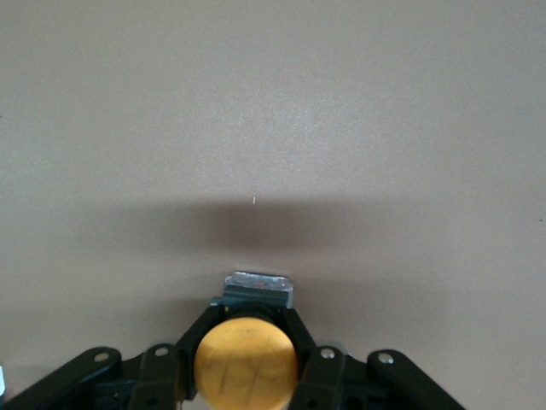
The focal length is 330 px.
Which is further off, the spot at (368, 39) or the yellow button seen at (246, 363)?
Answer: the spot at (368, 39)
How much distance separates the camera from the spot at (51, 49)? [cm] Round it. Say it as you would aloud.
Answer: nineteen centimetres
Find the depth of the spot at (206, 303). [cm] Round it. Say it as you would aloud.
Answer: twenty centimetres
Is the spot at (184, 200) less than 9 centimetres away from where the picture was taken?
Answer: no
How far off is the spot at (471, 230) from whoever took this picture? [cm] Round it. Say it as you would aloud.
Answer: twenty centimetres
